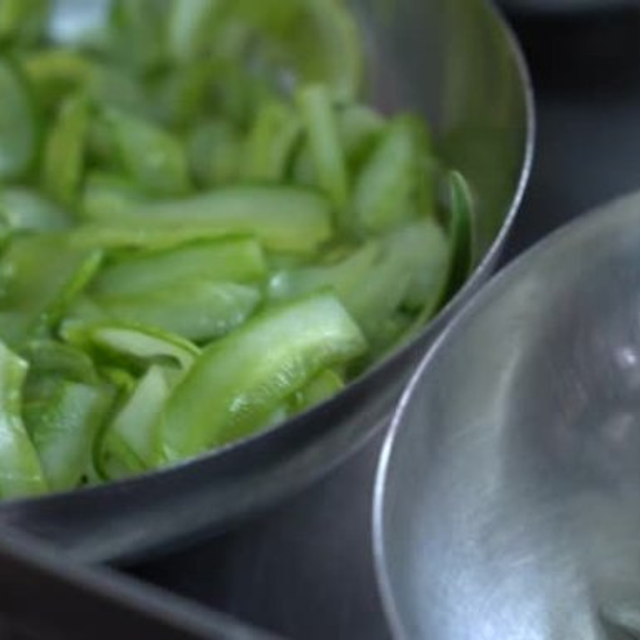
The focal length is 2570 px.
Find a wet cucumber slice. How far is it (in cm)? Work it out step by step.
Location: (255, 374)
Opposite edges: (158, 449), (346, 311)
Apparent size = √((346 - 158)² + (449 - 311)²) = 233 px
Actual size ≈ 5.3 cm
Distance from the camera = focal length × actual size / apparent size = 2570 × 5.3 / 233 = 58.5 cm
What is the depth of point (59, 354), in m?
0.608
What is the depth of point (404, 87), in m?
0.716
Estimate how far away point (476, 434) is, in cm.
55.0
